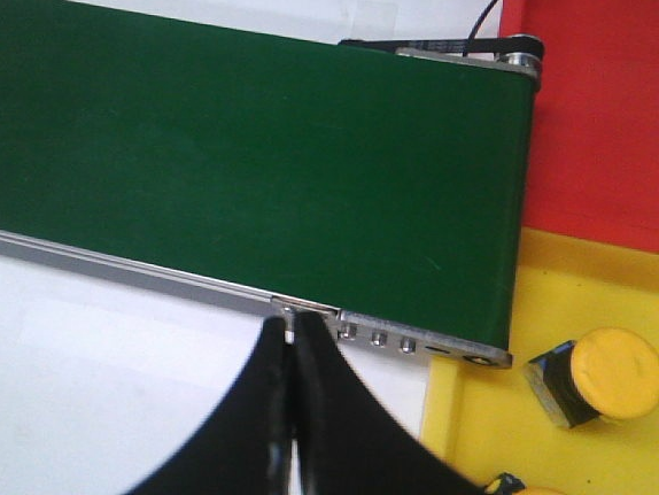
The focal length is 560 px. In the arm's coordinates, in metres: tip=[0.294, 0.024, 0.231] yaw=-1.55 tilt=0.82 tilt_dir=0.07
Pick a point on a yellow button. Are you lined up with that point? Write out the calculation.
Yellow button: pixel (614, 363)
Spot straight below the gripper: (317, 427)
Error right in the picture ≈ 0.127 m
Error up in the picture ≈ 0.022 m
Picture right, in the arm's axes = (cos(yaw), sin(yaw)) = (cos(-1.55), sin(-1.55)) = (0.021, -1.000)
Picture up, in the arm's axes = (-sin(yaw), cos(yaw)) = (1.000, 0.021)
Move = error right × picture right + error up × picture up = 0.127 × (0.021, -1.000) + 0.022 × (1.000, 0.021) = (0.025, -0.127) m
New position = tip + move = (0.294, 0.024) + (0.025, -0.127) = (0.319, -0.103) m
Distance to move = √(0.025² + (-0.127)²) = 0.129 m
Lined up (within 0.02 m)? 0.129 ≥ 0.02, so no
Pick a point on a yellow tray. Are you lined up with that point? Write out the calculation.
Yellow tray: pixel (487, 425)
Spot straight below the gripper: (317, 427)
Error right in the picture ≈ 0.090 m
Error up in the picture ≈ 0.005 m
Picture right, in the arm's axes = (cos(yaw), sin(yaw)) = (cos(-1.55), sin(-1.55)) = (0.021, -1.000)
Picture up, in the arm's axes = (-sin(yaw), cos(yaw)) = (1.000, 0.021)
Move = error right × picture right + error up × picture up = 0.090 × (0.021, -1.000) + 0.005 × (1.000, 0.021) = (0.007, -0.090) m
New position = tip + move = (0.294, 0.024) + (0.007, -0.090) = (0.301, -0.066) m
Distance to move = √(0.007² + (-0.090)²) = 0.090 m
Lined up (within 0.02 m)? 0.090 ≥ 0.02, so no
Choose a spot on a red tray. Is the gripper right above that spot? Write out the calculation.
Red tray: pixel (591, 7)
Spot straight below the gripper: (317, 427)
Error right in the picture ≈ 0.203 m
Error up in the picture ≈ 0.281 m
Picture right, in the arm's axes = (cos(yaw), sin(yaw)) = (cos(-1.55), sin(-1.55)) = (0.021, -1.000)
Picture up, in the arm's axes = (-sin(yaw), cos(yaw)) = (1.000, 0.021)
Move = error right × picture right + error up × picture up = 0.203 × (0.021, -1.000) + 0.281 × (1.000, 0.021) = (0.285, -0.197) m
New position = tip + move = (0.294, 0.024) + (0.285, -0.197) = (0.579, -0.173) m
Distance to move = √(0.285² + (-0.197)²) = 0.346 m
Lined up (within 0.02 m)? 0.346 ≥ 0.02, so no
